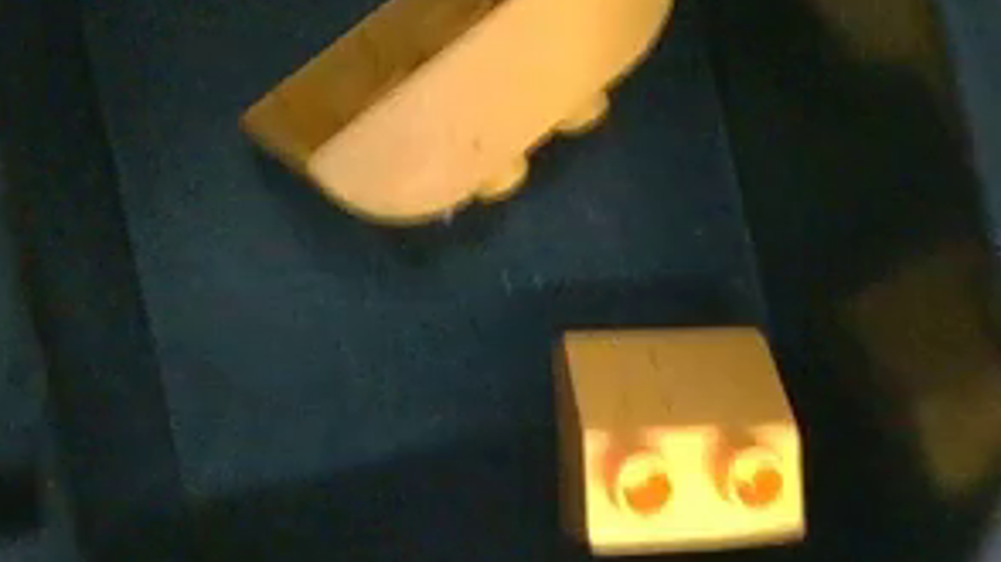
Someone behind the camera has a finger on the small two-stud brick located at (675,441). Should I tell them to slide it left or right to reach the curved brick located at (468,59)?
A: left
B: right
A
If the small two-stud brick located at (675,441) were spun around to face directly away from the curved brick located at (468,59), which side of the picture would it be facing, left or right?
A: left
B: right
B
